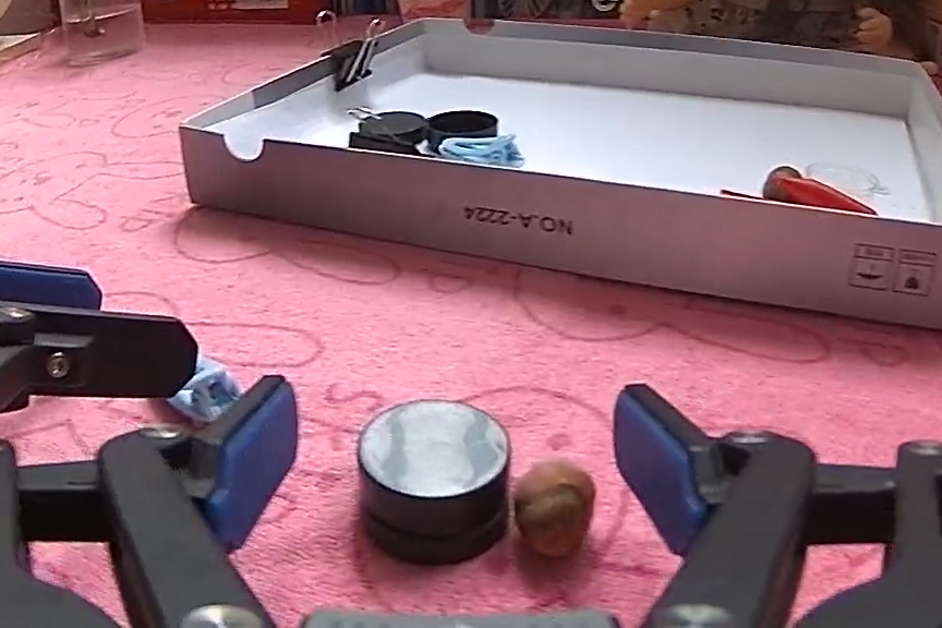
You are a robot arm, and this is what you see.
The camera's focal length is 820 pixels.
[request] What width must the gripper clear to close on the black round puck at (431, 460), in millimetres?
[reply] 30 mm
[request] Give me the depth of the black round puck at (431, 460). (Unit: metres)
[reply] 0.162 m
